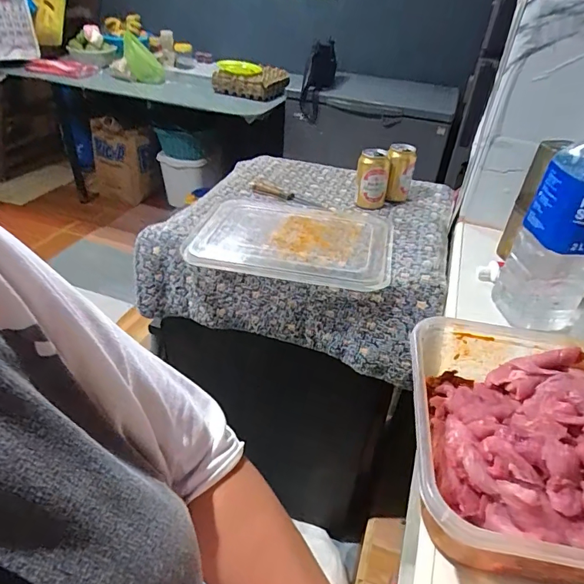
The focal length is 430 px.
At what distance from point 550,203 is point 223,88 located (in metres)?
2.12

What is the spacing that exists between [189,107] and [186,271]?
1762 millimetres

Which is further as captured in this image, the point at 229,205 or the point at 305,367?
the point at 305,367

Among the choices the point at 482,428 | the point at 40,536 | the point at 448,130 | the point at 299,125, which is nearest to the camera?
the point at 40,536

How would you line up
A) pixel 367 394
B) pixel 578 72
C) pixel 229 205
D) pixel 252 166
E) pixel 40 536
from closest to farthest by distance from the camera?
pixel 40 536 < pixel 578 72 < pixel 229 205 < pixel 252 166 < pixel 367 394

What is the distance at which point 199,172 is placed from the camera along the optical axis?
267.4 centimetres

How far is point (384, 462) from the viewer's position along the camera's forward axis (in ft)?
4.24

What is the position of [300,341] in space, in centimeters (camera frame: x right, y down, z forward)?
(1.6, 9.2, 79.2)

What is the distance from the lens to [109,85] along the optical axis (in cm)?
245.8

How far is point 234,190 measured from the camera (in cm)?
97.9

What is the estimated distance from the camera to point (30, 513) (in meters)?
0.16

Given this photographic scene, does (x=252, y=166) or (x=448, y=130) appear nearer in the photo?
(x=252, y=166)

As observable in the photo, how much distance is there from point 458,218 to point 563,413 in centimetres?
56.0

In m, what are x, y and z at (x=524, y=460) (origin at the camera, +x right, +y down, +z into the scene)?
(0.206, 0.149, 0.381)

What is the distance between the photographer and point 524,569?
1.135 feet

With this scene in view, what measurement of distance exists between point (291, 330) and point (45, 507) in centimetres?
62.9

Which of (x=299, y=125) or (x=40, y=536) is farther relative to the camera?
(x=299, y=125)

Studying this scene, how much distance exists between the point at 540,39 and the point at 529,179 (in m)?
0.22

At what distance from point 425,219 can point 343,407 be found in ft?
2.13

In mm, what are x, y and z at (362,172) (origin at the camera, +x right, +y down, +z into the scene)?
(148, -248, 896)

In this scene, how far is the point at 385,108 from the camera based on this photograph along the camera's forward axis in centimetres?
207.2

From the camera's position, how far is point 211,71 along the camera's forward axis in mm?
2479

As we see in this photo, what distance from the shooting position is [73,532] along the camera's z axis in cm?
17.0
